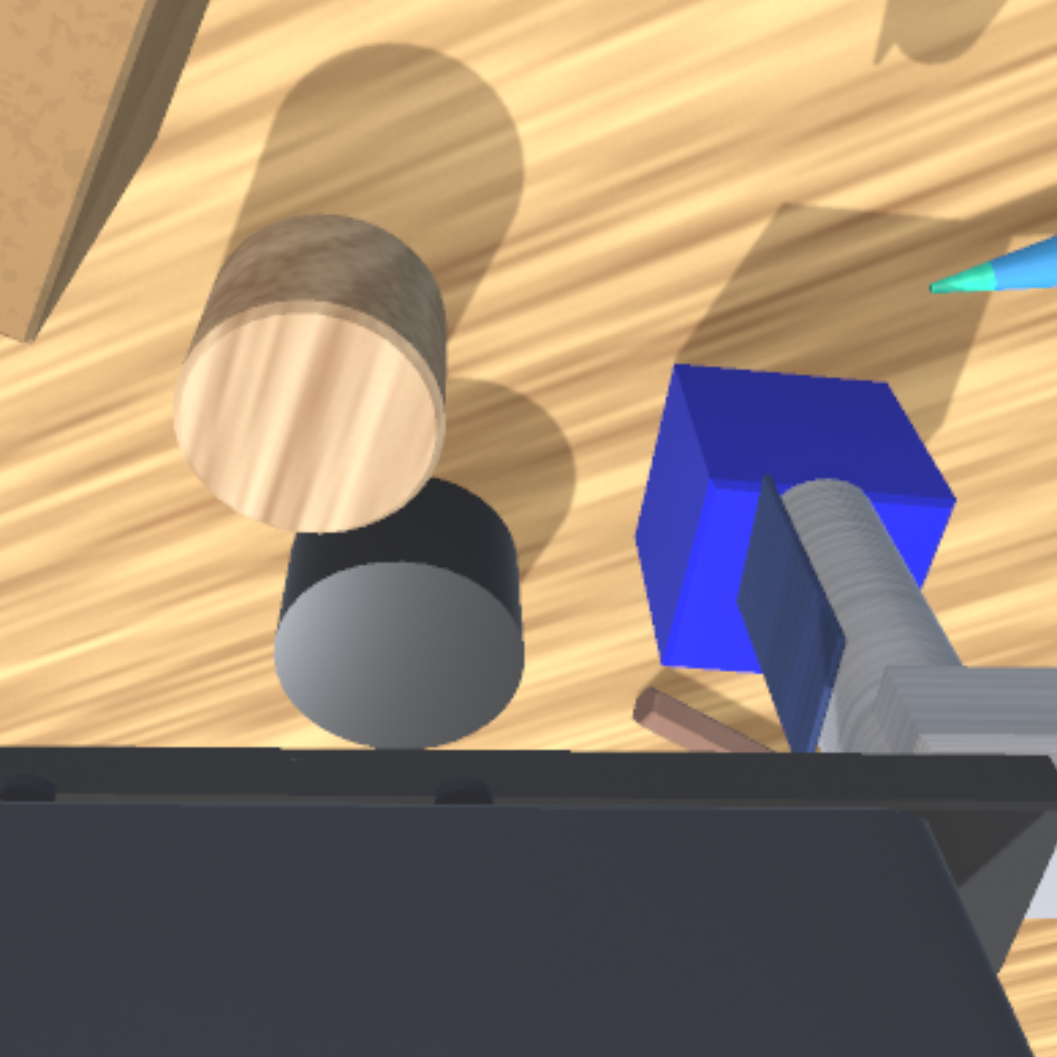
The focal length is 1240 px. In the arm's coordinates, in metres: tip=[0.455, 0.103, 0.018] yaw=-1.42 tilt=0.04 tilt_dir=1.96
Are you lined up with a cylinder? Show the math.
Cylinder: pixel (316, 376)
Spot straight below the gripper: (317, 403)
Offset right in the picture ~ 0.001 m
Offset up in the picture ~ 0.004 m
Picture right, in the arm's axes = (cos(yaw), sin(yaw)) = (cos(-1.42), sin(-1.42)) = (0.150, -0.989)
Picture up, in the arm's axes = (-sin(yaw), cos(yaw)) = (0.989, 0.150)
Move = offset right * picture right + offset up * picture up = 0.001 * (0.150, -0.989) + 0.004 * (0.989, 0.150) = (0.004, 0.000) m
Target = tip + move = (0.455, 0.103) + (0.004, 0.000) = (0.459, 0.103) m
Distance to move = sqrt(0.004**2 + 0.000**2) = 0.004 m
Lined up (within 0.02 m)? 0.004 < 0.02, so yes
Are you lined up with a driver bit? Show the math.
Driver bit: pixel (688, 726)
Spot straight below the gripper: (317, 403)
Offset right in the picture ~ 0.068 m
Offset up in the picture ~ -0.084 m
Picture right, in the arm's axes = (cos(yaw), sin(yaw)) = (cos(-1.42), sin(-1.42)) = (0.150, -0.989)
Picture up, in the arm's axes = (-sin(yaw), cos(yaw)) = (0.989, 0.150)
Move = offset right * picture right + offset up * picture up = 0.068 * (0.150, -0.989) + (-0.084) * (0.989, 0.150) = (-0.073, -0.080) m
Target = tip + move = (0.455, 0.103) + (-0.073, -0.080) = (0.382, 0.023) m
Distance to move = sqrt((-0.073)**2 + (-0.080)**2) = 0.108 m
Lined up (within 0.02 m)? 0.108 >= 0.02, so no
